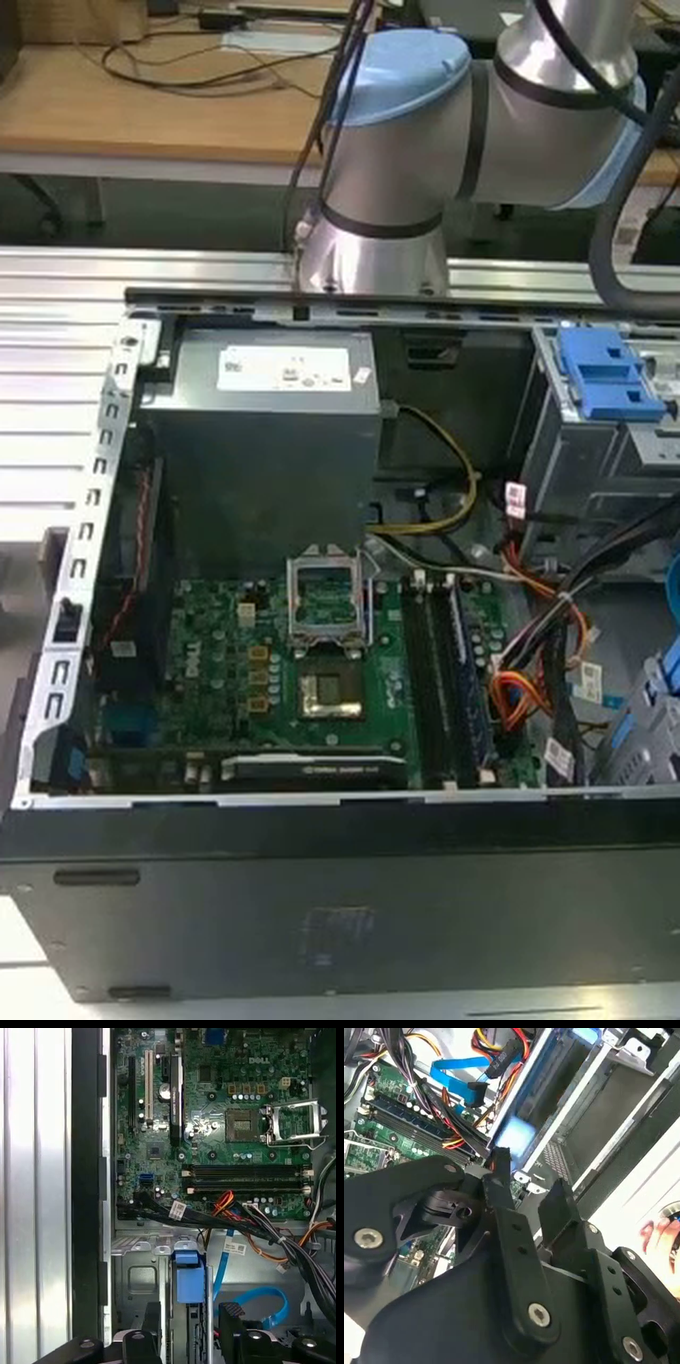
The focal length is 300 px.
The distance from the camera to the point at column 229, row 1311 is 13.5 centimeters.
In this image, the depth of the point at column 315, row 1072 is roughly 37.5 centimeters.
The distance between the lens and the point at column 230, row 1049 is 37.6 centimeters.
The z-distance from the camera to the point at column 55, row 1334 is 38.0 centimeters.
